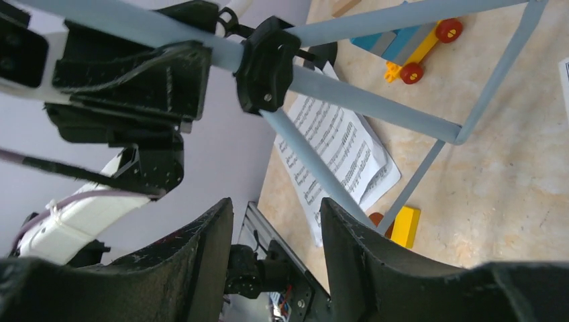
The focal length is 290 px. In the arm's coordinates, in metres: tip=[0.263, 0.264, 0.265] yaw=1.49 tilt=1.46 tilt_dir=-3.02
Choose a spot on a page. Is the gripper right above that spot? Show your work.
Page: pixel (354, 155)
Spot straight below the gripper: (525, 247)
Error right in the picture: about -0.181 m
Error up in the picture: about 0.175 m
Picture right, in the arm's axes = (cos(yaw), sin(yaw)) = (cos(1.49), sin(1.49)) = (0.081, 0.997)
Picture up, in the arm's axes = (-sin(yaw), cos(yaw)) = (-0.997, 0.081)
Move = error right * picture right + error up * picture up = -0.181 * (0.081, 0.997) + 0.175 * (-0.997, 0.081) = (-0.189, -0.166) m
Target = tip + move = (0.263, 0.264) + (-0.189, -0.166) = (0.074, 0.098) m
Length of the move = sqrt((-0.189)^2 + (-0.166)^2) = 0.252 m
Lined up (within 0.02 m)? 0.252 >= 0.02, so no
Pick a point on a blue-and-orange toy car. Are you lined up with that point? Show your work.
Blue-and-orange toy car: pixel (404, 45)
Spot straight below the gripper: (525, 247)
Error right in the picture: about -0.024 m
Error up in the picture: about 0.247 m
Picture right, in the arm's axes = (cos(yaw), sin(yaw)) = (cos(1.49), sin(1.49)) = (0.081, 0.997)
Picture up, in the arm's axes = (-sin(yaw), cos(yaw)) = (-0.997, 0.081)
Move = error right * picture right + error up * picture up = -0.024 * (0.081, 0.997) + 0.247 * (-0.997, 0.081) = (-0.248, -0.004) m
Target = tip + move = (0.263, 0.264) + (-0.248, -0.004) = (0.015, 0.260) m
Length of the move = sqrt((-0.248)^2 + (-0.004)^2) = 0.248 m
Lined up (within 0.02 m)? 0.248 >= 0.02, so no
